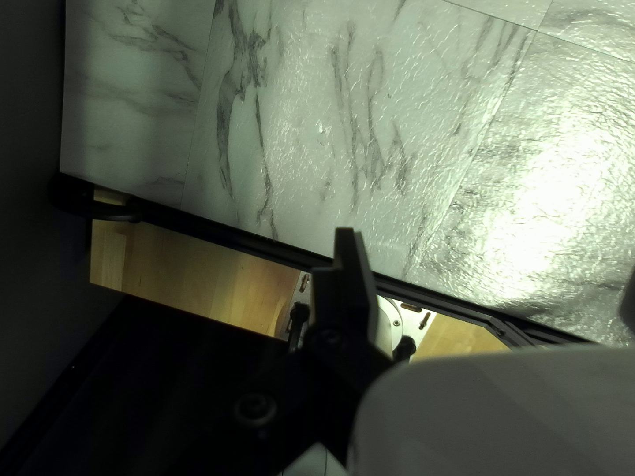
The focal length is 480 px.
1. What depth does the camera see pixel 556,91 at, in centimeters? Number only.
49.1
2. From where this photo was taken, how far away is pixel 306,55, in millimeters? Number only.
497
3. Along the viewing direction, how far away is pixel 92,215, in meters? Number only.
0.576
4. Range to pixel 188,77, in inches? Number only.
20.3
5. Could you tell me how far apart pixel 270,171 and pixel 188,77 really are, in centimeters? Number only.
13.6
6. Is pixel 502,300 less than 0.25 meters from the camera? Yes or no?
no
